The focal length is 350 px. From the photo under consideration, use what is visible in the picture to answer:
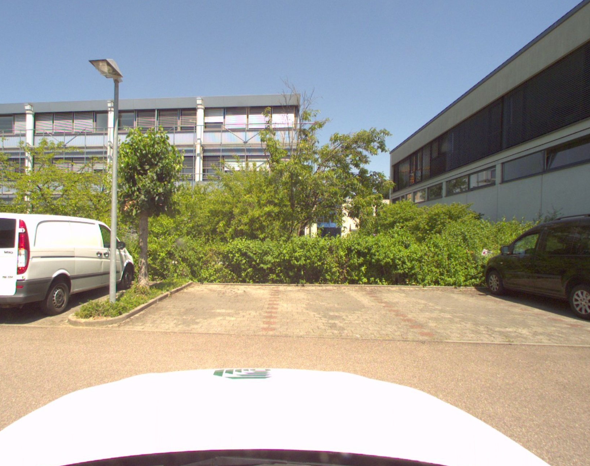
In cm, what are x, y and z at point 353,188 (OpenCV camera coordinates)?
(203, -165, 1368)

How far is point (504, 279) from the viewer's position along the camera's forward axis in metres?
9.31

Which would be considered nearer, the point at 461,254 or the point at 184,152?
the point at 184,152

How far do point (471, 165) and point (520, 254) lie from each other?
13643mm

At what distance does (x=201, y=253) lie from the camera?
1080cm

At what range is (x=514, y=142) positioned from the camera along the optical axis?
18.2 m

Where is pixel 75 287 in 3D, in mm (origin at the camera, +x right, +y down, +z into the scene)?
(-4510, 1107, 6557)

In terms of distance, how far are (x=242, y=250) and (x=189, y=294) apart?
245 centimetres

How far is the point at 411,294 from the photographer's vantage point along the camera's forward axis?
9.30 m

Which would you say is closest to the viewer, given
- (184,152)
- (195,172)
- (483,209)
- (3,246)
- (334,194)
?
(3,246)

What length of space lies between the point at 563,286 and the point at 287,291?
5545 mm

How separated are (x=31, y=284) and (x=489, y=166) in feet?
66.6

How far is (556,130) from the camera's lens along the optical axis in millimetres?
14978

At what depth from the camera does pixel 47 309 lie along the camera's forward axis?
18.8ft

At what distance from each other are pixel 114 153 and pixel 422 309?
6.70m

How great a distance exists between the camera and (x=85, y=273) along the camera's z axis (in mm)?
6848

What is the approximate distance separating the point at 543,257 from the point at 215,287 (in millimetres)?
7550

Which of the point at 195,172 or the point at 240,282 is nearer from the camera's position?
the point at 240,282

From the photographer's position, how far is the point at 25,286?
5.21 meters

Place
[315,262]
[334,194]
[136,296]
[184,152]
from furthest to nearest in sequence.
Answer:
1. [334,194]
2. [315,262]
3. [184,152]
4. [136,296]

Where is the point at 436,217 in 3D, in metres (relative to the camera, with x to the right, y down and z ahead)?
(6.33, -0.72, 17.75)

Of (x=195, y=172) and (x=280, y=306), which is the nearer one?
(x=280, y=306)

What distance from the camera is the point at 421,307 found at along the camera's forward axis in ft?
25.1
